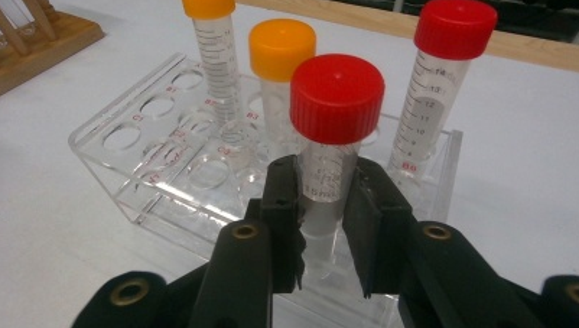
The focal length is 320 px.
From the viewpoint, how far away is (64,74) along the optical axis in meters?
0.297

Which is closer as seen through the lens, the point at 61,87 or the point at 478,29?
the point at 478,29

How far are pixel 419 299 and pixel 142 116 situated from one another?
0.139 m

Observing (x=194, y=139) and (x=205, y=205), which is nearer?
(x=205, y=205)

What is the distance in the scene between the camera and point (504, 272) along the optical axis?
6.53 inches

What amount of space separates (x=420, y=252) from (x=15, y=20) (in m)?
0.495

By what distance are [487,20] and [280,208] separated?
7.5 centimetres

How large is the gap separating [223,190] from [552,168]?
221mm

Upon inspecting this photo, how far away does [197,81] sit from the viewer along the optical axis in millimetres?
168

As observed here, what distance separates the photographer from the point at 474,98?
25.8cm

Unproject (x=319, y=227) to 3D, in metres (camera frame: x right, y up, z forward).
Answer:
(0.009, -0.019, 0.095)

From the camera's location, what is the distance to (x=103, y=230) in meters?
0.188

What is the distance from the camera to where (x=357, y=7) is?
0.413m

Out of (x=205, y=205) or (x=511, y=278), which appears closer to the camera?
(x=205, y=205)

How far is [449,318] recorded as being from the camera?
0.161 ft

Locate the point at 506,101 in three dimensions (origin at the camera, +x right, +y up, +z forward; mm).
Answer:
(177, 51, 254)

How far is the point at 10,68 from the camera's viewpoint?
0.911 ft

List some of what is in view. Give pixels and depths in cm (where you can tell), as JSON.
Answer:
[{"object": "orange-capped tubes", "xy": [277, 54], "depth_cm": 9.0}, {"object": "clear plastic rack", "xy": [140, 140]}]
